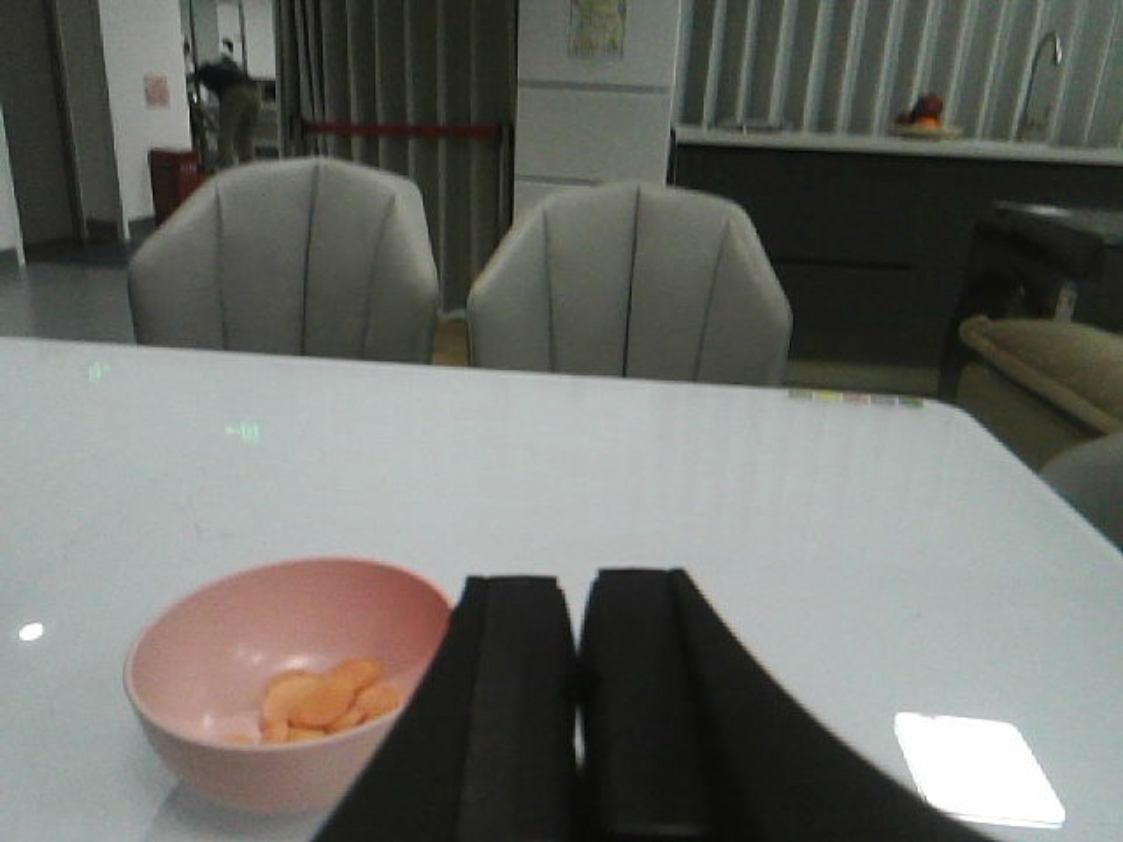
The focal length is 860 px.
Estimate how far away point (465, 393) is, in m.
0.862
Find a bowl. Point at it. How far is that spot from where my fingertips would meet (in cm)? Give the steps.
Where the fingertips would meet: pixel (579, 637), depth ≈ 11.7 cm
Bowl: pixel (200, 665), depth ≈ 37.3 cm
Ahead = object depth - fingertip depth = 37.3 - 11.7 = 25.6 cm
Right of the fingertips ≈ -15.6 cm
Down from the fingertips ≈ 8.2 cm
Distance = √(ahead² + right² + down²) = √(25.6² + (-15.6)² + 8.2²) = 31.1 cm
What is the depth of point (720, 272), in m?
1.271
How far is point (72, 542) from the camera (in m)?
0.546
